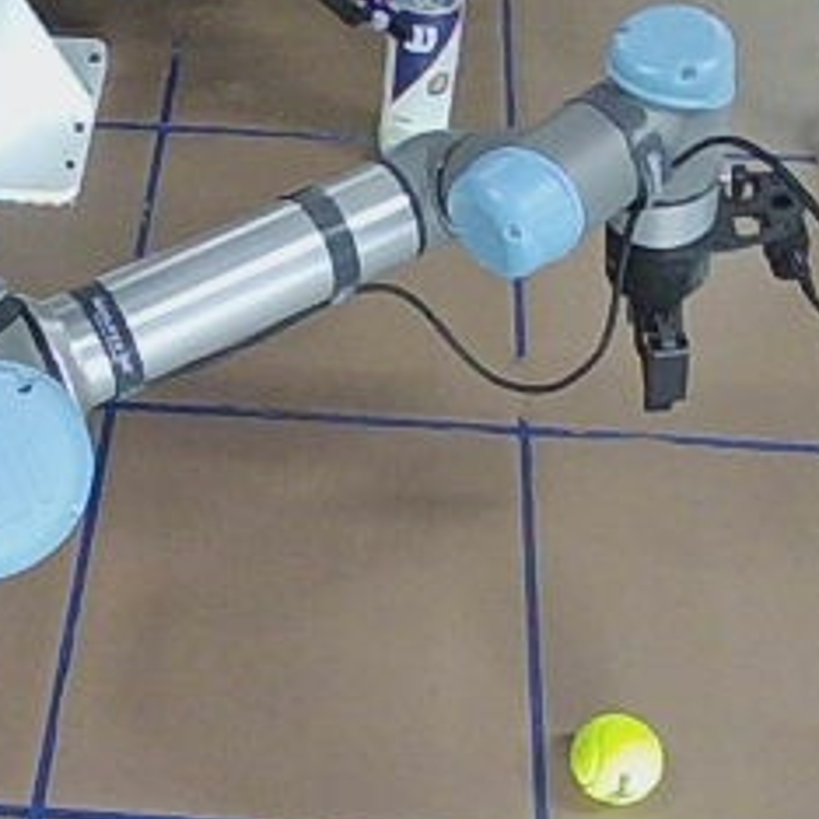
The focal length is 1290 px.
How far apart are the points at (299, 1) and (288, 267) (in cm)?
88.5
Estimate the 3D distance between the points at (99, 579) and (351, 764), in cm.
27.7
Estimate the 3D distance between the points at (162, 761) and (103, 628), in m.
0.134
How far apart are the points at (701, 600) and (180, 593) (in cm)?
45.6
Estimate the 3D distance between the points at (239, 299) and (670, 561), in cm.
52.8
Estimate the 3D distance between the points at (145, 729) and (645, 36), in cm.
64.7
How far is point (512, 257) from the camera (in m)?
0.783
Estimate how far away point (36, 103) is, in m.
1.432
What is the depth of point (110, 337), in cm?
80.9
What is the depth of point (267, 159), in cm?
145.2
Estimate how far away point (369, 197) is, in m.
0.864
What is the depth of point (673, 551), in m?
1.159
